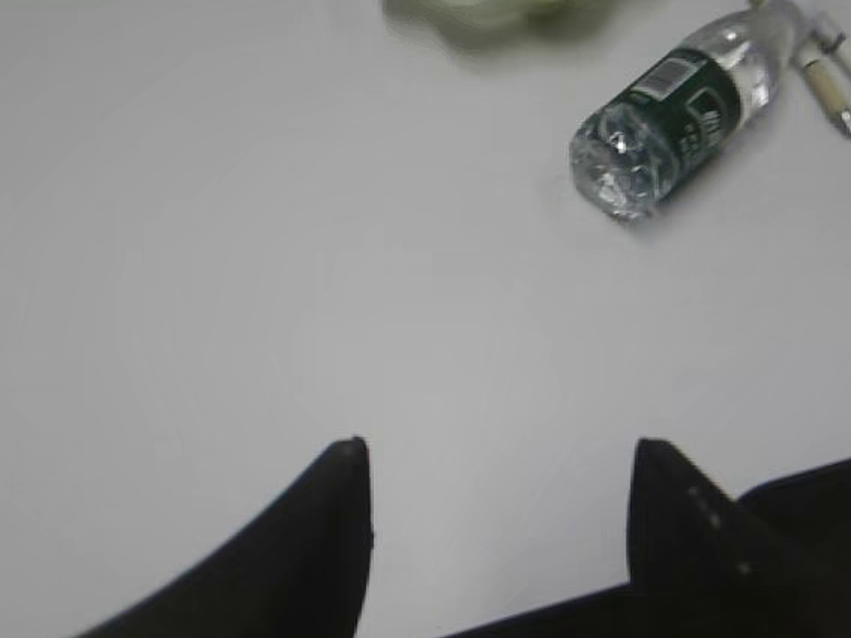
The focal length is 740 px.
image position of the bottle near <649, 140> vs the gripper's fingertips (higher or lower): higher
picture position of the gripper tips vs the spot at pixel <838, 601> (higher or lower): higher
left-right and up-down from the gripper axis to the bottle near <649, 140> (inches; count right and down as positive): [3.2, -0.5]
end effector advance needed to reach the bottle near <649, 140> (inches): 11.0
